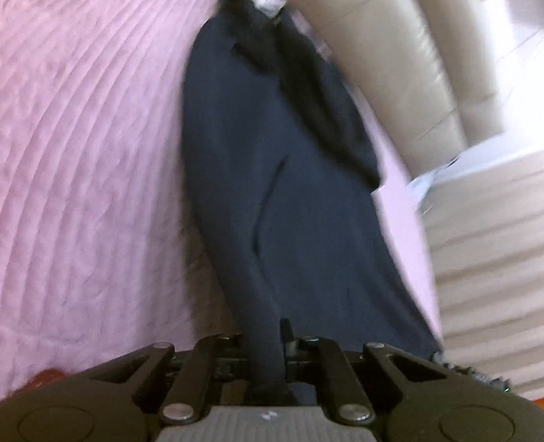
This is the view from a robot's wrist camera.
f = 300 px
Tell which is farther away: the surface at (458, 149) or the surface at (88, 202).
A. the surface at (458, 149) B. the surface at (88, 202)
A. the surface at (458, 149)
